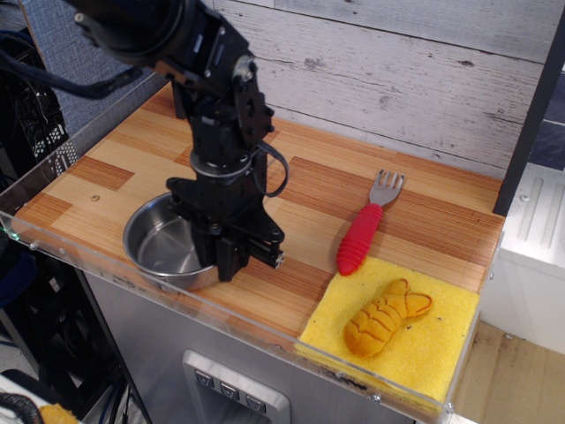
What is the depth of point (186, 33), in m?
0.226
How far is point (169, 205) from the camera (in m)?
0.412
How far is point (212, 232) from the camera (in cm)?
39.9
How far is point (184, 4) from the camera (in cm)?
22.8
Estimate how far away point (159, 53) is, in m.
0.227
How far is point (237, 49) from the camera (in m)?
0.284
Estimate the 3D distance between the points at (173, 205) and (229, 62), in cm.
15.7
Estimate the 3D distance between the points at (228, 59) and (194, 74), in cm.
2.6
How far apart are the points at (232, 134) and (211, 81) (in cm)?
5.5
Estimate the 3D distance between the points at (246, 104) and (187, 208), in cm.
12.3
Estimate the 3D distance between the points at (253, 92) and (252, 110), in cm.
2.6
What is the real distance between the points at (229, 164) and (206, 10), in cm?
10.4
